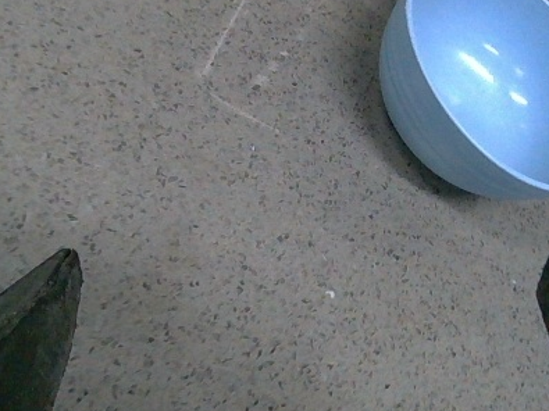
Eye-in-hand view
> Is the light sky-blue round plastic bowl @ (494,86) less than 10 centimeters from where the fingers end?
No.
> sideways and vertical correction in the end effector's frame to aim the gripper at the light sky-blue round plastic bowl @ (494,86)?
13.3 centimeters right, 5.4 centimeters down.
